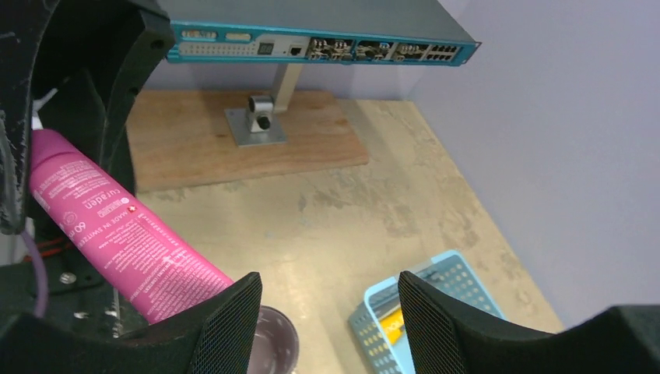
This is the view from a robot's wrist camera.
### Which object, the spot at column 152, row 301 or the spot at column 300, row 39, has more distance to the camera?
The spot at column 300, row 39.

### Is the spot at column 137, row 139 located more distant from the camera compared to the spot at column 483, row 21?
No.

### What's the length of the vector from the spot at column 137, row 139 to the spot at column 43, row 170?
44.7 cm.

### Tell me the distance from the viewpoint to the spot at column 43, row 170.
16.2 cm.

